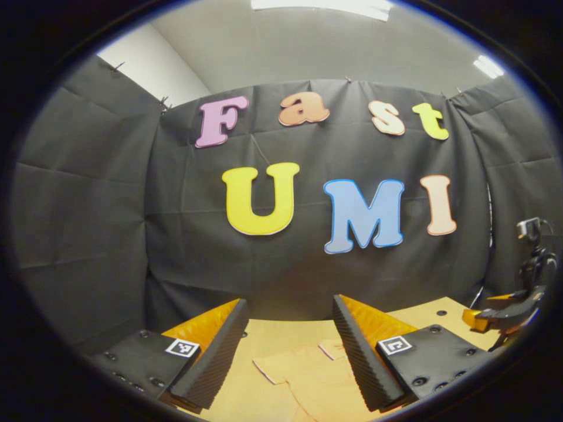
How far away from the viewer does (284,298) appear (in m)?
0.730

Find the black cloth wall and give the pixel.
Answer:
(88, 235)

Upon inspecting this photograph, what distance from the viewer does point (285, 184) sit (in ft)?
2.636

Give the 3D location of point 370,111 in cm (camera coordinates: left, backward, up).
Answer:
(-48.2, -80.6, 62.2)

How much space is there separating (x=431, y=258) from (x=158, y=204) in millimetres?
1474

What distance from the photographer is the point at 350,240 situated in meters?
0.731

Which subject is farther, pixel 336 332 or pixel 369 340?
pixel 336 332

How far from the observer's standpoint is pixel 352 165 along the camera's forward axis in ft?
2.557

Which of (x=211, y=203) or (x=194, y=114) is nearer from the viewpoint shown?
(x=211, y=203)

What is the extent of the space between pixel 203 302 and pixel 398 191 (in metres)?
1.100

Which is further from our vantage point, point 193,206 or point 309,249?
point 193,206

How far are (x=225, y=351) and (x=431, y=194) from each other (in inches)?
39.91

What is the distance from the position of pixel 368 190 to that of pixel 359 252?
30.4cm

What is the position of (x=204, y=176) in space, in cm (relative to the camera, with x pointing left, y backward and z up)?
(39.5, -88.9, 20.0)

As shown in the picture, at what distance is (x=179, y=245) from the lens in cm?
82.1

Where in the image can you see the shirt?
(306, 375)

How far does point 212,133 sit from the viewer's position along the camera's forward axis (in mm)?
988

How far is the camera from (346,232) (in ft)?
2.407

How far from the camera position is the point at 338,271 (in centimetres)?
72.3
